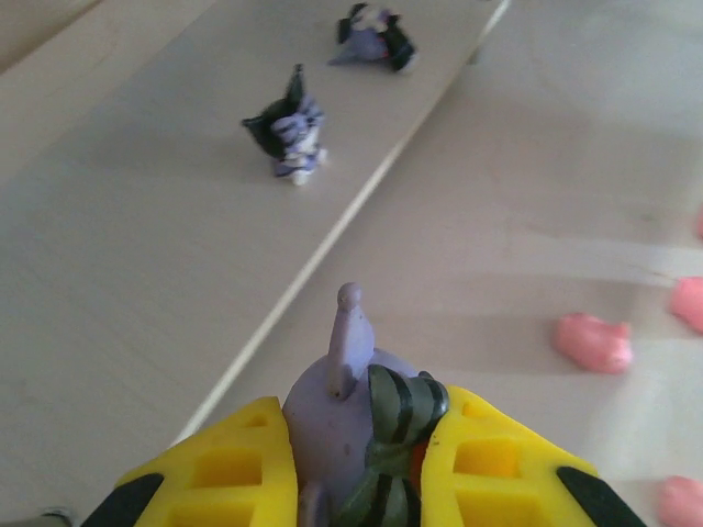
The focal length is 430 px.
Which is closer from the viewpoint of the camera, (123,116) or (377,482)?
(377,482)

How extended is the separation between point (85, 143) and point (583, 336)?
353mm

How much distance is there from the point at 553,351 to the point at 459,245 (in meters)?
0.098

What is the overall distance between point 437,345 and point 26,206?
0.915 ft

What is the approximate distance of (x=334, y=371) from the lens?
0.264ft

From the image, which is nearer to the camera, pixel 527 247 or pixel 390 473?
pixel 390 473

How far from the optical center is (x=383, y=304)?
0.306 m

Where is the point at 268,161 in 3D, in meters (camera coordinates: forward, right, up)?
(0.279, -0.054, 0.065)

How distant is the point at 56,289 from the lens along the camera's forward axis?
0.244 metres

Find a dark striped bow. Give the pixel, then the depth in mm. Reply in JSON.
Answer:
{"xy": [395, 408], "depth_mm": 71}

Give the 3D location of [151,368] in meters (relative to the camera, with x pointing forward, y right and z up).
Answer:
(0.225, -0.105, -0.055)

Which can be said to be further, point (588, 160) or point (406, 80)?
point (588, 160)

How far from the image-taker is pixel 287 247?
254mm

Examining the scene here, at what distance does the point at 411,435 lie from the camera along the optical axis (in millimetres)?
71

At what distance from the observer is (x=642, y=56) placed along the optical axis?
40.8cm

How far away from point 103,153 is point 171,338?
14.4cm

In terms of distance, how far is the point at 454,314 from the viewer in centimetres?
30.2

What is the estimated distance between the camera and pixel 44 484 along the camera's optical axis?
0.663ft
